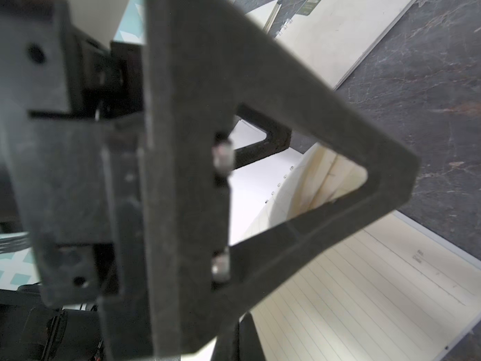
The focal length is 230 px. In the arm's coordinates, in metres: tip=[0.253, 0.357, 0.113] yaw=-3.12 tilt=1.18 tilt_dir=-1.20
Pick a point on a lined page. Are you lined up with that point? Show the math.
Lined page: pixel (358, 325)
Going straight down, the gripper lands at: (335, 349)
Offset right in the picture ≈ 0.018 m
Offset up in the picture ≈ 0.013 m
Picture right, in the arm's axes = (cos(yaw), sin(yaw)) = (cos(-3.12), sin(-3.12)) = (-1.000, -0.022)
Picture up, in the arm's axes = (-sin(yaw), cos(yaw)) = (0.022, -1.000)
Move = offset right * picture right + offset up * picture up = 0.018 * (-1.000, -0.022) + 0.013 * (0.022, -1.000) = (-0.018, -0.013) m
New position = tip + move = (0.253, 0.357) + (-0.018, -0.013) = (0.235, 0.344) m
Length of the move = sqrt((-0.018)^2 + (-0.013)^2) = 0.022 m
Lined up (within 0.02 m)? 0.022 >= 0.02, so no
